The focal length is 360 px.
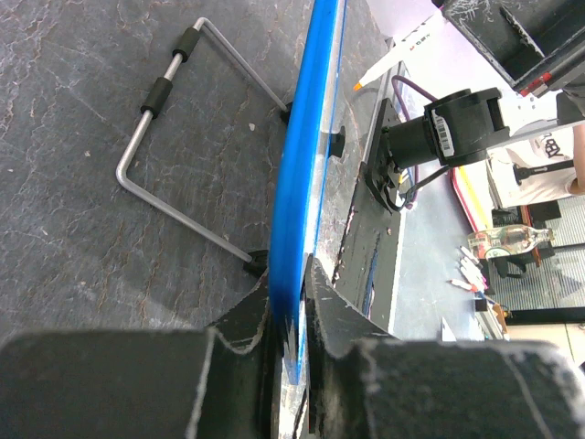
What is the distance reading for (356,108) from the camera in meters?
0.473

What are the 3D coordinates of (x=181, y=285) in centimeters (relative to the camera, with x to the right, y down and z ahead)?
(-6.7, 3.8, 20.6)

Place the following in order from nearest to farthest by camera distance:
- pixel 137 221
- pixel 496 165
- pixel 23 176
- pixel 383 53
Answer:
pixel 23 176
pixel 137 221
pixel 383 53
pixel 496 165

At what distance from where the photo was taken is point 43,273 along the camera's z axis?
15.2 cm

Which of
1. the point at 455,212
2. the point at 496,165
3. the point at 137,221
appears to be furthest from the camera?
the point at 496,165

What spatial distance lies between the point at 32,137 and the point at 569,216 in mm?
3186

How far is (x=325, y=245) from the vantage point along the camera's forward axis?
341 millimetres

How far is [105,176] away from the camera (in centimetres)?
18.3

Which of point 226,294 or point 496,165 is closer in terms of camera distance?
point 226,294

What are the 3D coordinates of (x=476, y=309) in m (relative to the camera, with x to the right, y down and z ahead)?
(0.395, 0.197, 0.788)

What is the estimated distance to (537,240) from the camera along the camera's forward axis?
0.760 meters

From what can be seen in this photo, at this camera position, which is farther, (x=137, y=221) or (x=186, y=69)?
(x=186, y=69)

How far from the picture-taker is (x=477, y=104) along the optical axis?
0.410 metres

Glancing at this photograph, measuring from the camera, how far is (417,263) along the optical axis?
53.9 cm

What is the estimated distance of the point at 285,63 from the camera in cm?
35.1

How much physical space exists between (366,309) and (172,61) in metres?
0.287

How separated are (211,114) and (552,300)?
302.6cm

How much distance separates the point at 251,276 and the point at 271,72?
189 millimetres

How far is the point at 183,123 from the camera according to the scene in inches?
9.08

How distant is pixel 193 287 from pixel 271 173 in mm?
122

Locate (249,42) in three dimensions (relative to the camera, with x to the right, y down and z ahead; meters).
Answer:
(-0.043, -0.154, 0.309)

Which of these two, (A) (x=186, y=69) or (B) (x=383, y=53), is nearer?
(A) (x=186, y=69)

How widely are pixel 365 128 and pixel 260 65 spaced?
21.3 cm
